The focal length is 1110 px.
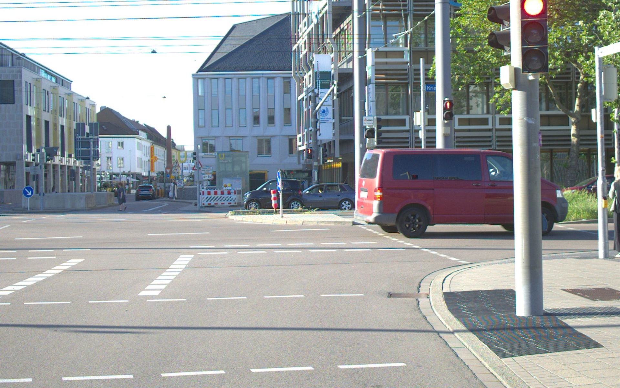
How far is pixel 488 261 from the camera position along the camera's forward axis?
19.0 meters

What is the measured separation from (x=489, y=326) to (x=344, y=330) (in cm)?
150

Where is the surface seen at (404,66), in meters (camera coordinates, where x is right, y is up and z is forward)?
(5.75, 7.26, 65.58)

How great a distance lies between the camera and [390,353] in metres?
9.33

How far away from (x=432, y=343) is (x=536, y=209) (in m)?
15.7

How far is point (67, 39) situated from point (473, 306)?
78.4 ft

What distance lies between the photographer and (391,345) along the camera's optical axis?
32.2ft

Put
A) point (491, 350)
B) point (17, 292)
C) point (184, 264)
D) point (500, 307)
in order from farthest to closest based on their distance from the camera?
1. point (184, 264)
2. point (17, 292)
3. point (500, 307)
4. point (491, 350)

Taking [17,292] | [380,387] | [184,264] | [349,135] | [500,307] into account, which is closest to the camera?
[380,387]

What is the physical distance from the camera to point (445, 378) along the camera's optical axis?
8294 millimetres

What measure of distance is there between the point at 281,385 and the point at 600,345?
119 inches

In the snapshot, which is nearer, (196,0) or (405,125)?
(196,0)

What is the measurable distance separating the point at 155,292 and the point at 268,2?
21.6 meters

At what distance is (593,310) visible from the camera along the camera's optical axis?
466 inches

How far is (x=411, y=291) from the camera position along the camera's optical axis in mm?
13992

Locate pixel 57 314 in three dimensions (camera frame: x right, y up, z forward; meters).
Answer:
(-2.69, -1.32, 11.89)

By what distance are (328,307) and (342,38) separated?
55.4m

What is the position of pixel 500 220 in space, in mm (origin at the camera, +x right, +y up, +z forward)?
(4298, -662, 24696)

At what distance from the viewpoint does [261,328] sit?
10851 millimetres

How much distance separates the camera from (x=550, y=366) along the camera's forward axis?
8622 mm

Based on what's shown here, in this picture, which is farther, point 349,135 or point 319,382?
point 349,135

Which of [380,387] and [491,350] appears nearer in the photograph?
[380,387]

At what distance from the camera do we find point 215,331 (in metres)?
10.5
